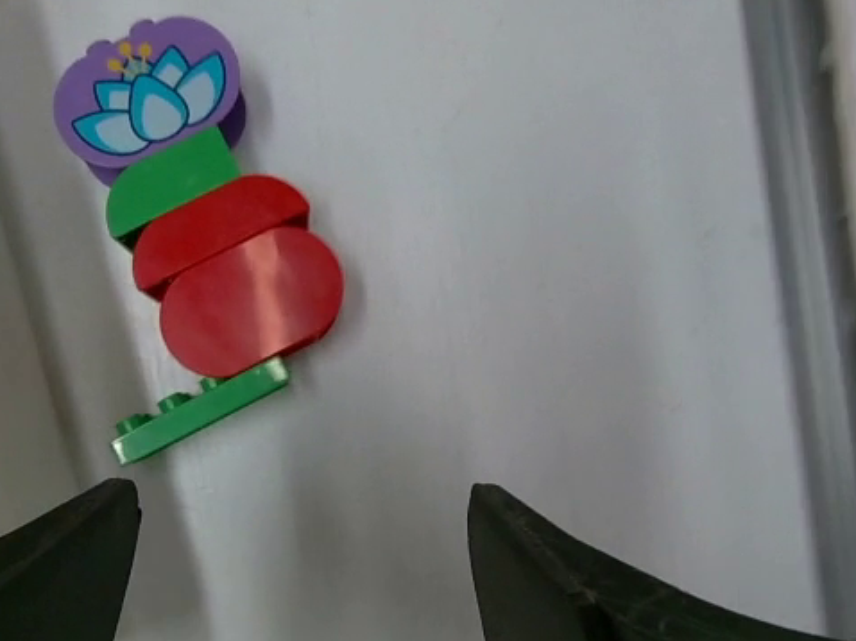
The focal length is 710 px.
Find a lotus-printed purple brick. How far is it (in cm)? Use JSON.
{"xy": [151, 95], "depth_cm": 23.0}
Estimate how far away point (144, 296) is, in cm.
26.3
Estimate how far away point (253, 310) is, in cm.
23.3
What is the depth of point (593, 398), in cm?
27.1
